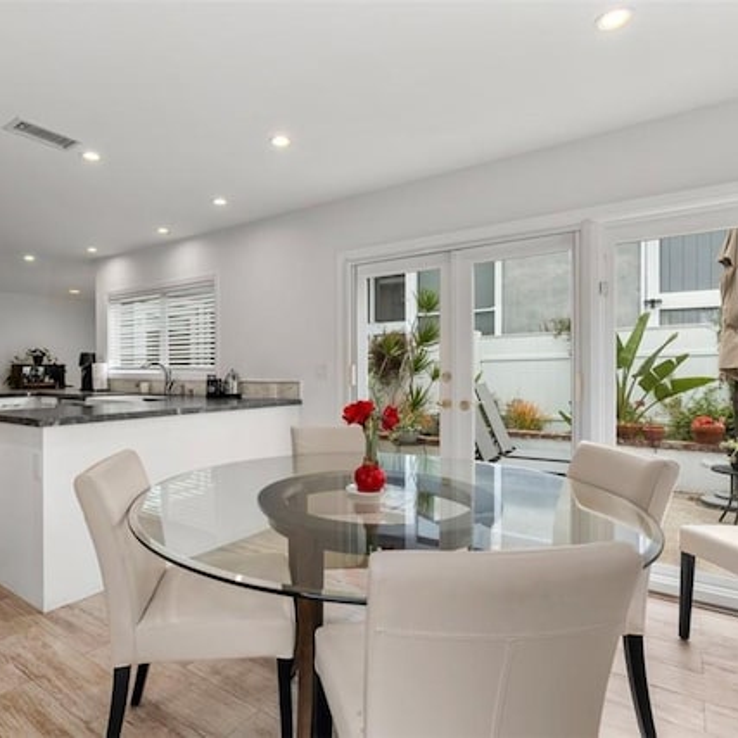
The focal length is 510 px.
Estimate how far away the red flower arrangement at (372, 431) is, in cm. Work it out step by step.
Endpoints: (375, 401), (355, 489)
Actual size ~ 31.6 cm
Apparent size = sqrt((375 - 355)**2 + (489 - 401)**2) = 90 px
Distance from the camera = focal length * actual size / apparent size = 510 * 31.6 / 90 = 179.1 cm
